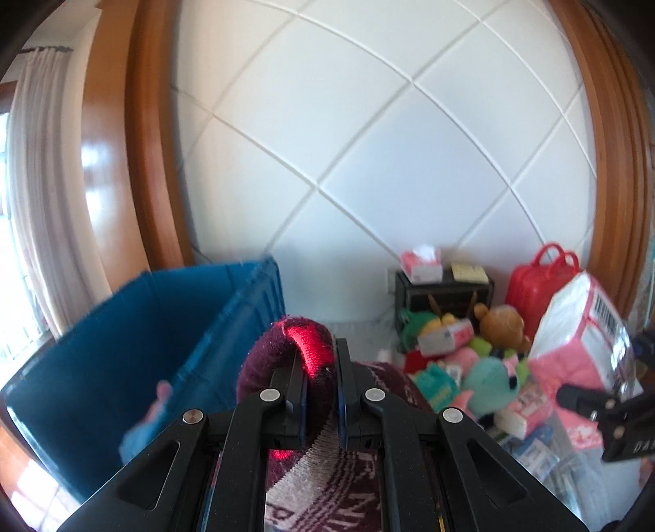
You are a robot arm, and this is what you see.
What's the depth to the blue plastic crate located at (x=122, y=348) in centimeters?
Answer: 45.2 cm
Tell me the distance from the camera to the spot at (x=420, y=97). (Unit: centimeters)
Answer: 52.9 cm
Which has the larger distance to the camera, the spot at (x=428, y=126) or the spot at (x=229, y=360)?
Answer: The spot at (x=428, y=126)
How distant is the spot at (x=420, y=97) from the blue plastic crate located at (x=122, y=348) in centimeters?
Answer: 101.6 cm
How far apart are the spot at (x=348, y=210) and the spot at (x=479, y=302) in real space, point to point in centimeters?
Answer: 45.6 cm
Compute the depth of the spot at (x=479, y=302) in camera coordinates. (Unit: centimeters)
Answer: 60.6 cm
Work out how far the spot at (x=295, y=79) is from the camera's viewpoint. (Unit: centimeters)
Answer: 54.9 cm
